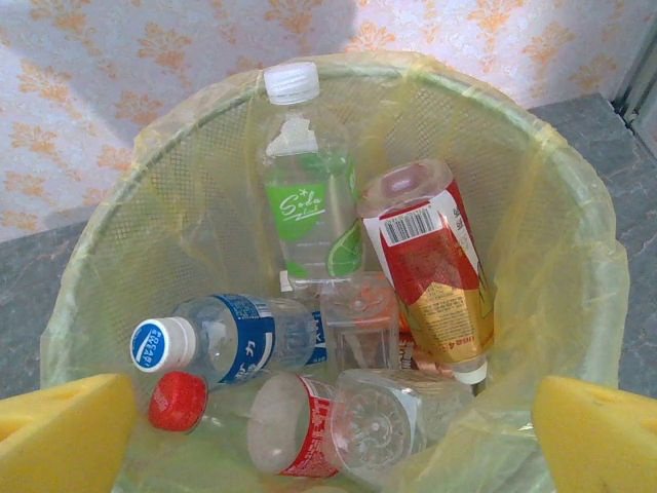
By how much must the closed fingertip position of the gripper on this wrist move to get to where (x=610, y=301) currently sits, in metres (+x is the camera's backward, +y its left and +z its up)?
(-0.053, -0.102, 0.014)

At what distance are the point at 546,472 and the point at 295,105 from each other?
0.708 feet

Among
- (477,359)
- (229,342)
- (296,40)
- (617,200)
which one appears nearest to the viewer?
(229,342)

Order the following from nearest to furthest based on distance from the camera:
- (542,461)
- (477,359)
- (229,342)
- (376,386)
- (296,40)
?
(542,461) < (376,386) < (229,342) < (477,359) < (296,40)

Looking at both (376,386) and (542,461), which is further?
(376,386)

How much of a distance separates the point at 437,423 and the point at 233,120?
222mm

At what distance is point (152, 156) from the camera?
246 millimetres

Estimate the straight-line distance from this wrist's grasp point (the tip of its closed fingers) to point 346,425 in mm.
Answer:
150

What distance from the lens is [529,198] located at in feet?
0.687

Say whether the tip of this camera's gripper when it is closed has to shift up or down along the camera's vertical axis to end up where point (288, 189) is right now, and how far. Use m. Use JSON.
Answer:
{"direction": "up", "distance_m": 0.069}

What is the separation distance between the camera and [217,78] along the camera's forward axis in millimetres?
463

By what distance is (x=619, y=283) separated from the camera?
0.487 feet

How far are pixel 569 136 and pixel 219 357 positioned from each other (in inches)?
20.57

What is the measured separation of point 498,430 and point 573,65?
53.9 cm

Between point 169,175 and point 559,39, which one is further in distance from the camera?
point 559,39

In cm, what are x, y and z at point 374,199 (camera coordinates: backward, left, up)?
(-26.2, -2.7, 2.8)

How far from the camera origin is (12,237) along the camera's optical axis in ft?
2.130

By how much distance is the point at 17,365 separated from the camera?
528mm

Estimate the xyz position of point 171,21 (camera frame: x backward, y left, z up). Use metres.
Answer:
(-0.402, 0.163, 0.225)

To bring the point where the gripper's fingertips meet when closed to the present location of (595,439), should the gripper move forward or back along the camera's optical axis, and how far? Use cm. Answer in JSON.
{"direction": "back", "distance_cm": 2.0}

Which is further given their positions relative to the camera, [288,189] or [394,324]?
[394,324]

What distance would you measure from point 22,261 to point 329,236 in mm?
600

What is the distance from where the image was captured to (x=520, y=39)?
471 mm

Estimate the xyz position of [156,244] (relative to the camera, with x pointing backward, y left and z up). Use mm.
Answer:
(-265, 117, -1)

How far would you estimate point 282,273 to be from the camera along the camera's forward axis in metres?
0.388

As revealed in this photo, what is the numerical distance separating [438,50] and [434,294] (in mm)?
336

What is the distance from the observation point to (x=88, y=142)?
1.682 feet
